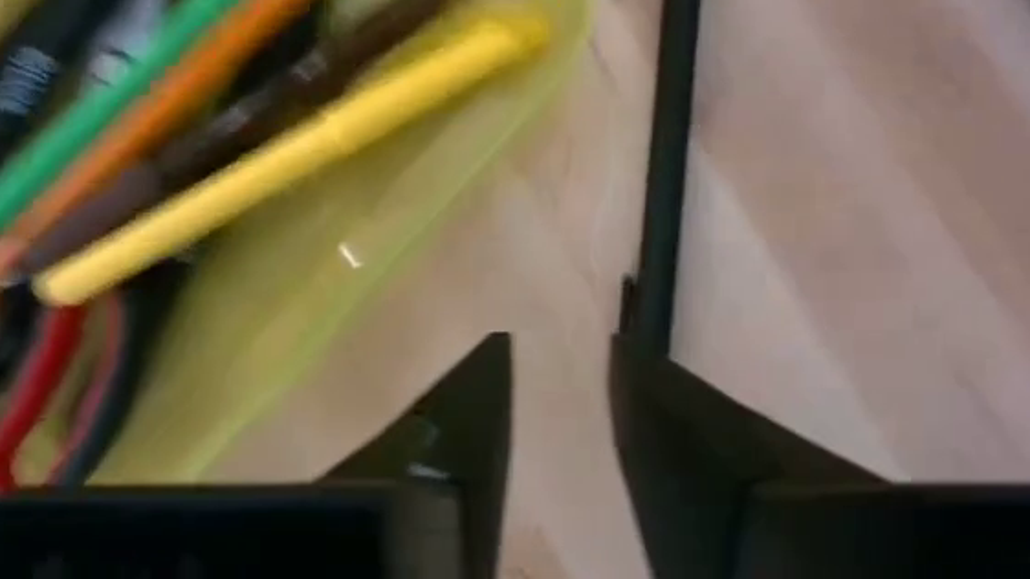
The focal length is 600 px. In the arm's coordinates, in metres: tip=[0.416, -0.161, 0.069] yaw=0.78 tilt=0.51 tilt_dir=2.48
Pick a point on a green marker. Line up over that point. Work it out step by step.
Green marker: pixel (134, 88)
Where the gripper would land: (558, 355)
Gap right in the image ≈ -0.109 m
Gap up in the image ≈ 0.069 m
Image right, in the arm's axes = (cos(yaw), sin(yaw)) = (cos(0.78), sin(0.78)) = (0.711, 0.703)
Image up, in the arm's axes = (-sin(yaw), cos(yaw)) = (-0.703, 0.711)
Move = gap right × image right + gap up × image up = -0.109 × (0.711, 0.703) + 0.069 × (-0.703, 0.711) = (-0.126, -0.028) m
Goal = tip + move = (0.416, -0.161) + (-0.126, -0.028) = (0.290, -0.189) m
Length of the move = √((-0.126)² + (-0.028)²) = 0.129 m
Already lined up (within 0.02 m)? 0.129 ≥ 0.02, so no
